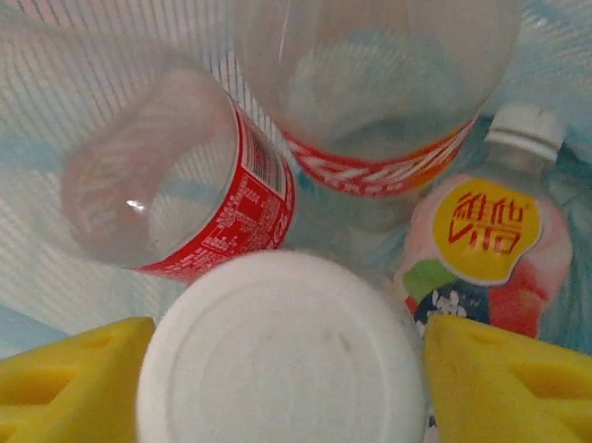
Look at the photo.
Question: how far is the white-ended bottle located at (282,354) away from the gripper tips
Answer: 0.7in in a straight line.

